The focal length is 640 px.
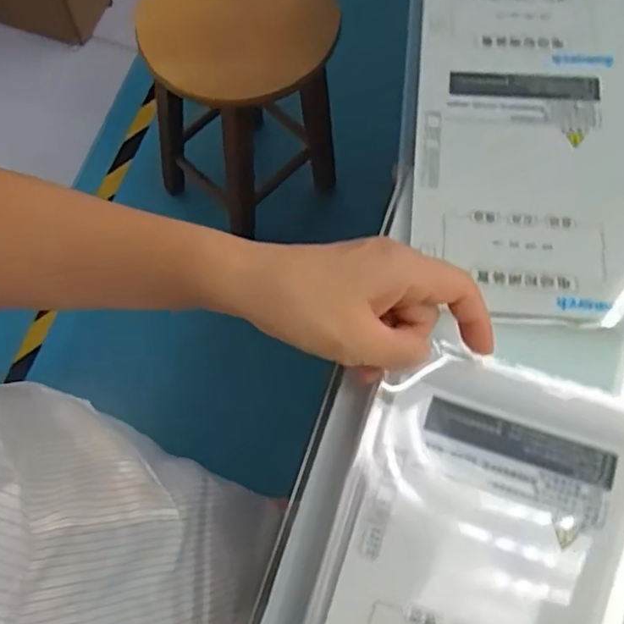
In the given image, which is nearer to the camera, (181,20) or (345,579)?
(345,579)

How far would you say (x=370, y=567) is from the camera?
1.089 feet

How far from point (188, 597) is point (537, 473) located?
0.724 feet

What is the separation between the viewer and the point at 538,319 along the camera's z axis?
0.418 metres

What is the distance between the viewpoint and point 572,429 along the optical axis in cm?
36.7

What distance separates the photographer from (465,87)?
1.552 feet

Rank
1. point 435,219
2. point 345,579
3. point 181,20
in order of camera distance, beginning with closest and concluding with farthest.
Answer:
point 345,579 → point 435,219 → point 181,20

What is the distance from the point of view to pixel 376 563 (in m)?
0.333

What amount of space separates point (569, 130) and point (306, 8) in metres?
0.667

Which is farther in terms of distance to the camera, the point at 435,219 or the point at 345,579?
the point at 435,219

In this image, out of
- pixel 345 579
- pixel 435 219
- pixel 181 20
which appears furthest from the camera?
pixel 181 20

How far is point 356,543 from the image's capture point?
33.7 centimetres

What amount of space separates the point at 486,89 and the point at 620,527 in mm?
294

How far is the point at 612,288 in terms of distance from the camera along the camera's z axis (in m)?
0.421

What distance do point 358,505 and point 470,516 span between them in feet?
0.189

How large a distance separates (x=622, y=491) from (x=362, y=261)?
182mm

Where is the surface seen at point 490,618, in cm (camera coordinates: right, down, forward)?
(8.5, 15.3, 32.8)

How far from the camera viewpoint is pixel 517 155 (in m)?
0.452

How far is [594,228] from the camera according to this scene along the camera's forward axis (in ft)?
1.423

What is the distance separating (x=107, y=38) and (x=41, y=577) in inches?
62.86

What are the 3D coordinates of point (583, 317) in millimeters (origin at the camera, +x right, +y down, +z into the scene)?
(158, 5, 416)

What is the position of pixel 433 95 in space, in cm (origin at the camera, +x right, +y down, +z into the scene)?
(7.9, -14.7, 46.7)
